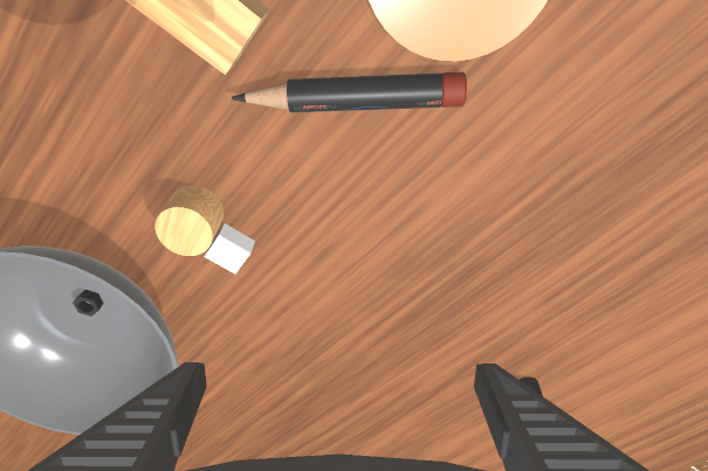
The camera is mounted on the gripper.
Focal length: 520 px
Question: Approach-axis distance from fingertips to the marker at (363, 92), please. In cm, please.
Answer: Estimated 18.8 centimeters.

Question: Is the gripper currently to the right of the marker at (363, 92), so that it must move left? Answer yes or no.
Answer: no

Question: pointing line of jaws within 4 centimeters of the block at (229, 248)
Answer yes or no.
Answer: no

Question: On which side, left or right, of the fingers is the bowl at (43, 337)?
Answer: Looks like left.

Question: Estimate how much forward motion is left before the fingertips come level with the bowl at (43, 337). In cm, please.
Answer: Roughly 24.8 centimeters.

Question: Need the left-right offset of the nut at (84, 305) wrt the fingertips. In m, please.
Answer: It comes to 0.184 meters left.

